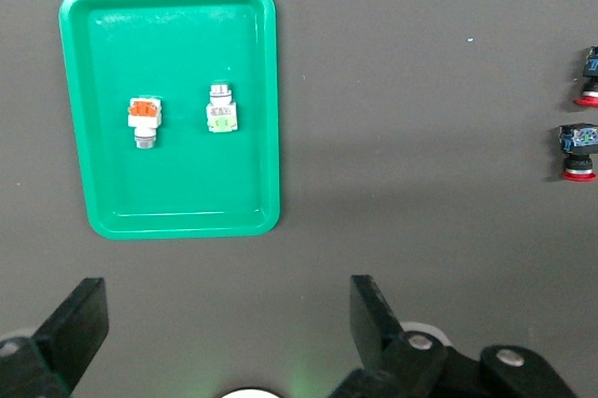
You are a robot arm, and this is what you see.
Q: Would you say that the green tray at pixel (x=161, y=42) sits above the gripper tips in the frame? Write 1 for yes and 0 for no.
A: 1
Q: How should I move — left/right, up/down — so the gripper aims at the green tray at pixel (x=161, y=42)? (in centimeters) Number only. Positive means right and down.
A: -11.4, -16.4
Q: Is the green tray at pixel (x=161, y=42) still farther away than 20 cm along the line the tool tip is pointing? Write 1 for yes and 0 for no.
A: 1
